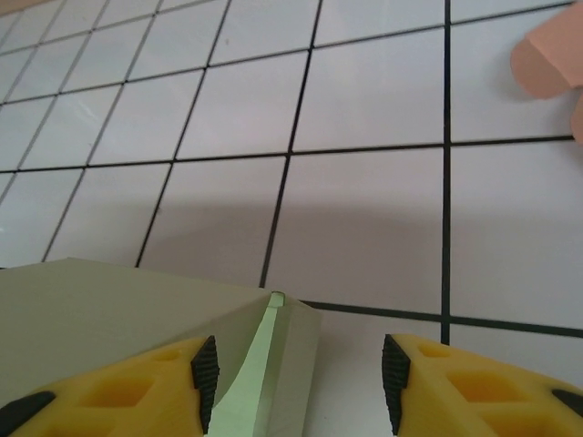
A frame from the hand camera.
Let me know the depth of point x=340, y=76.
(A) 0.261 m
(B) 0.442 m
A
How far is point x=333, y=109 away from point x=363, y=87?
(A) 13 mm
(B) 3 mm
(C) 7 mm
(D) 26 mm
D
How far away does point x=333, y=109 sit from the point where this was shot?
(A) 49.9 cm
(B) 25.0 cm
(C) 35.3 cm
B
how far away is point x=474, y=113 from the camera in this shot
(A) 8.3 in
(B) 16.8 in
A
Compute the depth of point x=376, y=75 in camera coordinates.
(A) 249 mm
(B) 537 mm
A
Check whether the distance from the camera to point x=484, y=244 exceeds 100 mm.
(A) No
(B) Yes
B
